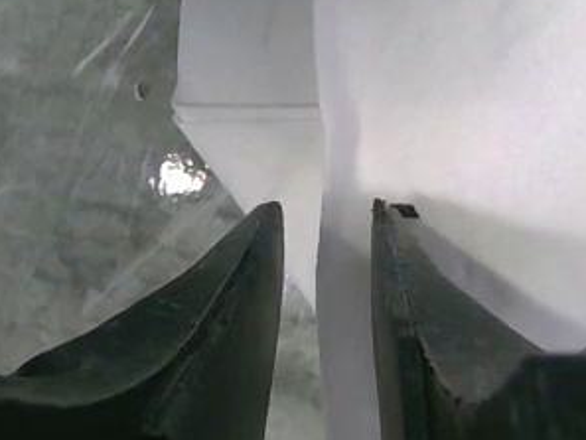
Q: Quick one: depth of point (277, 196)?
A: ~0.184 meters
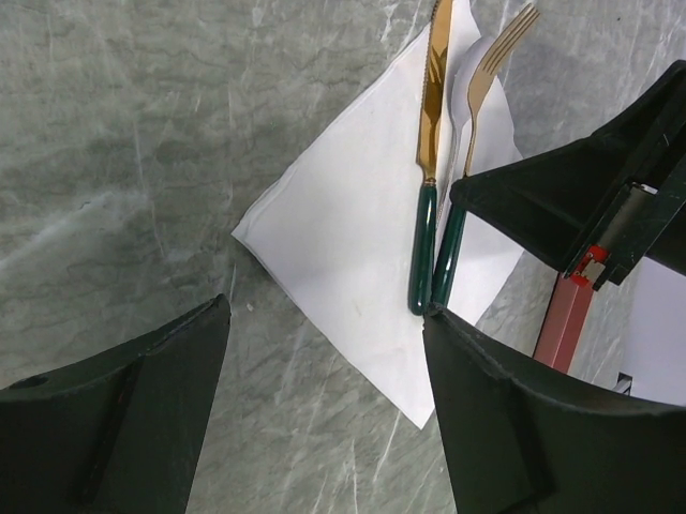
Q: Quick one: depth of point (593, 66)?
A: ~0.372 meters
